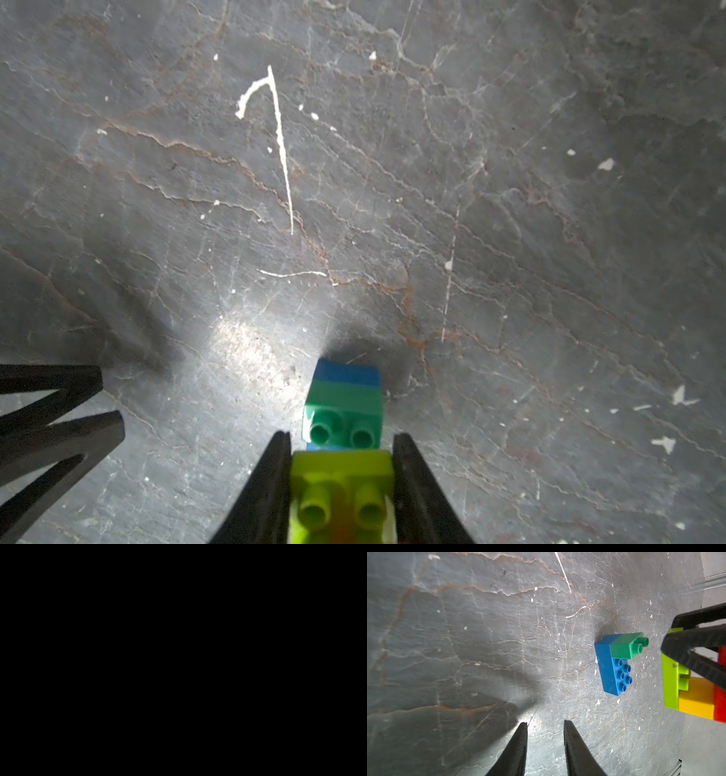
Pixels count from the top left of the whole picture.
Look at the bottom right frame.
depth to the blue studded plastic brick at (612, 668)	142mm.
deeper object, point (495, 569) vs the small dark green studded brick at (626, 646)	The small dark green studded brick at (626, 646).
depth at point (484, 614)	83mm.
point (659, 620) or point (468, 636) farther away	Point (659, 620).
